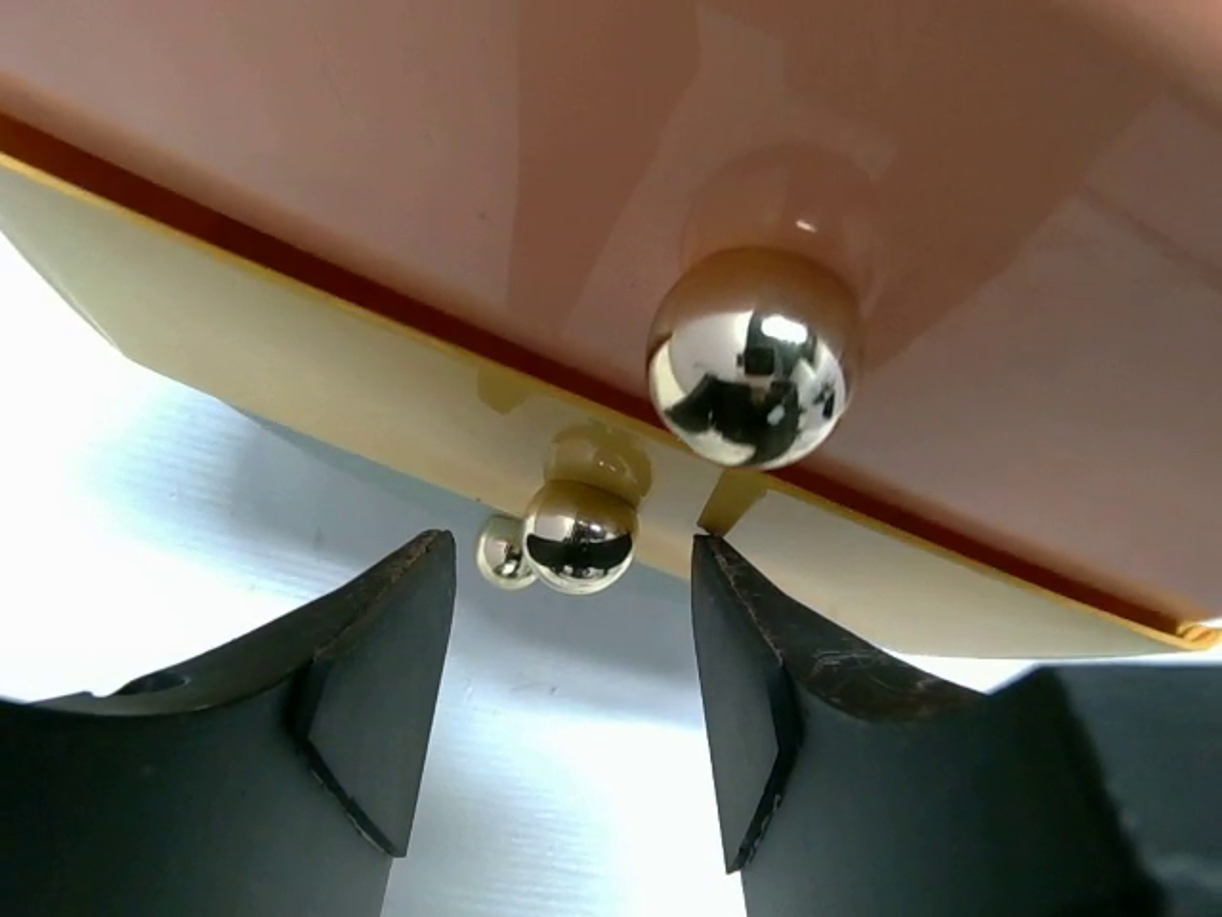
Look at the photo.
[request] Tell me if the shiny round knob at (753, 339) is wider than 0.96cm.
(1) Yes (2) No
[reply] (1) Yes
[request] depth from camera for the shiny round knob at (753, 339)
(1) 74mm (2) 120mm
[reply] (1) 74mm
